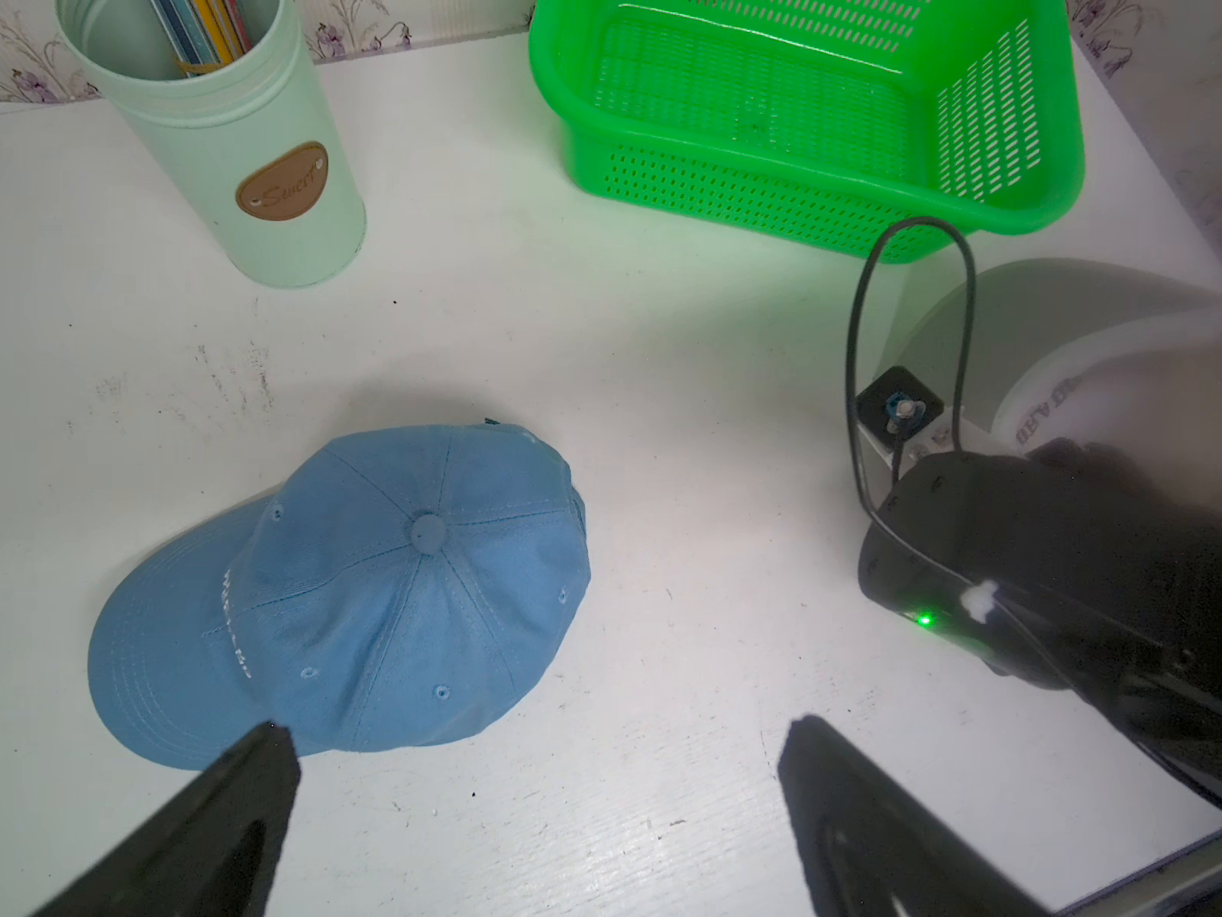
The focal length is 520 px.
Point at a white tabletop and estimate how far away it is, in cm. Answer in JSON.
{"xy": [14, 357], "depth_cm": 35.0}
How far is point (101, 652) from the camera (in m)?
0.278
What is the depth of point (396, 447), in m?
0.243
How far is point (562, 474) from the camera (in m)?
0.292
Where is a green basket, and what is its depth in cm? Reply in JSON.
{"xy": [771, 189], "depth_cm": 36.0}
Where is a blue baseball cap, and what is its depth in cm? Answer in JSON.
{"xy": [373, 602], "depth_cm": 22.3}
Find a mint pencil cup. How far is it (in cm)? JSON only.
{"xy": [245, 157], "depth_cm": 27.3}
